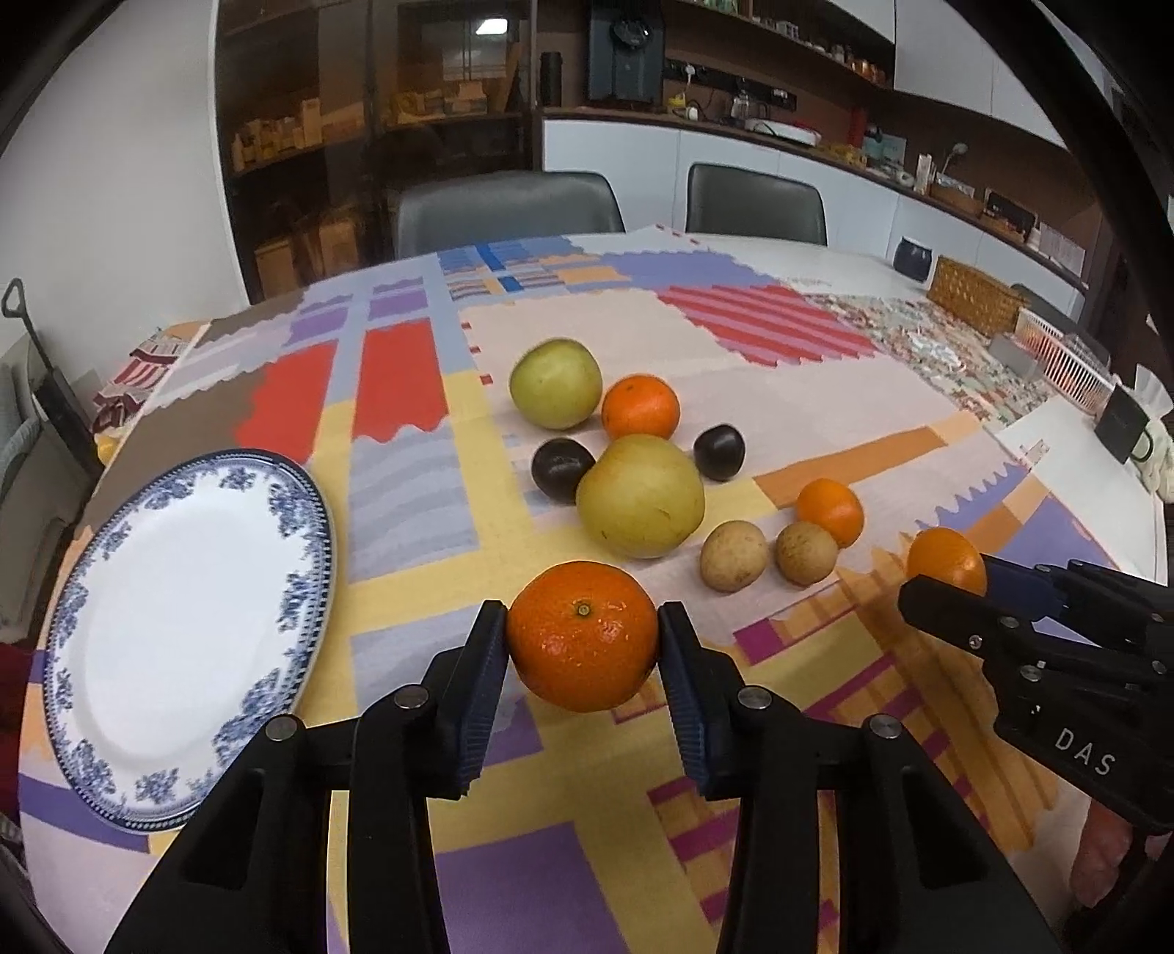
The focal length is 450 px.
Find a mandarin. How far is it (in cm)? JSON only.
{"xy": [582, 635], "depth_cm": 10.2}
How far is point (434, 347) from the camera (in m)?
0.326
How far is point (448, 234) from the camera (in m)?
0.578
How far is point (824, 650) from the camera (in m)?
0.156
